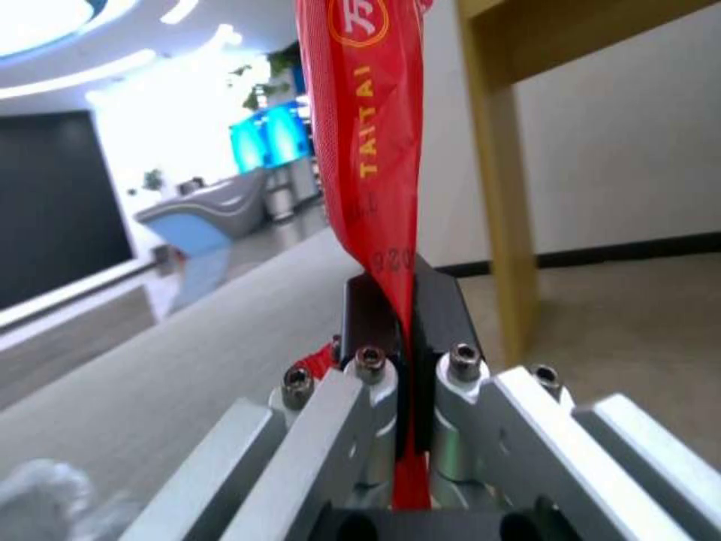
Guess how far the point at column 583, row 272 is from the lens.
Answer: 51.3 in.
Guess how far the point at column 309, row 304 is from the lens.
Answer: 80.3 in.
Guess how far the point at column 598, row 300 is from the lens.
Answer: 44.1 in.
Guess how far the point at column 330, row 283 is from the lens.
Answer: 89.2 in.
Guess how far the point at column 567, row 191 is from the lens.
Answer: 53.3 in.
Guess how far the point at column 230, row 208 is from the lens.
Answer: 241.7 in.
